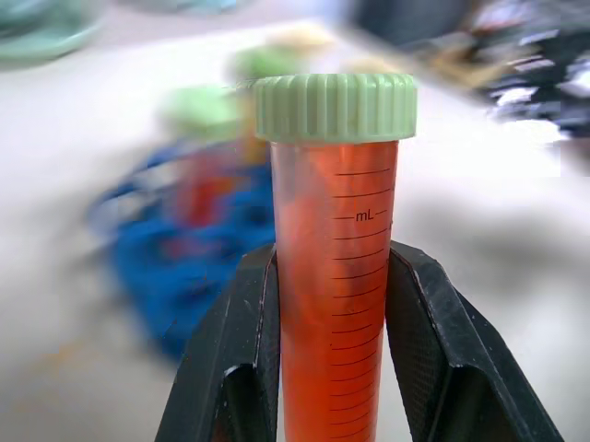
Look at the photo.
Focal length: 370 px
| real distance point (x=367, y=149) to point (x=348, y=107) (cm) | 1 |
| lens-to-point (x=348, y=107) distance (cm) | 6 |
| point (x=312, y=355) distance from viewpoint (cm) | 9 |
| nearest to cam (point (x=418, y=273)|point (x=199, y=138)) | point (x=418, y=273) |
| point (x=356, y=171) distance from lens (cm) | 7 |
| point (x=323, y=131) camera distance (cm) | 7 |
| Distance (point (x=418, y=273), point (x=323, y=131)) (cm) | 3 |
